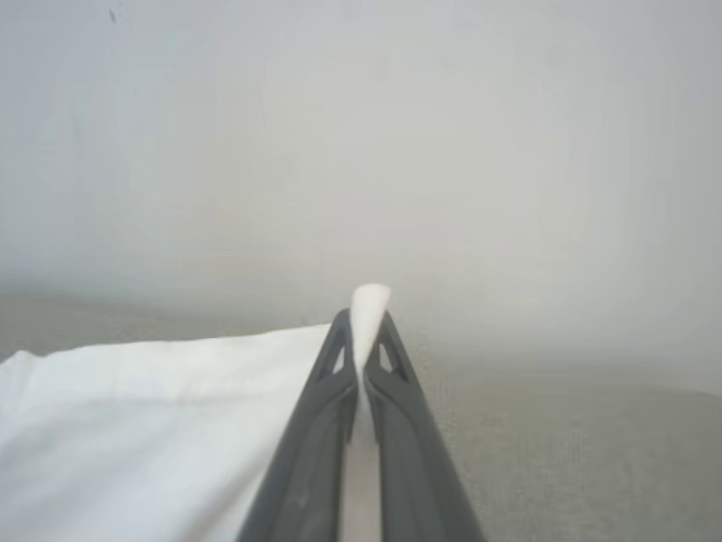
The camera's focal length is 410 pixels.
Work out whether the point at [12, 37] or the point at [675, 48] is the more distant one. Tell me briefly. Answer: The point at [12, 37].
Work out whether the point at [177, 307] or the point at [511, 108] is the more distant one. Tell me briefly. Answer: The point at [177, 307].
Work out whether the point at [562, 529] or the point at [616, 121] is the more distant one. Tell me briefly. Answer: The point at [616, 121].
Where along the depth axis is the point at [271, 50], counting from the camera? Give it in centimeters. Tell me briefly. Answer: I'd say 38.2 centimeters.
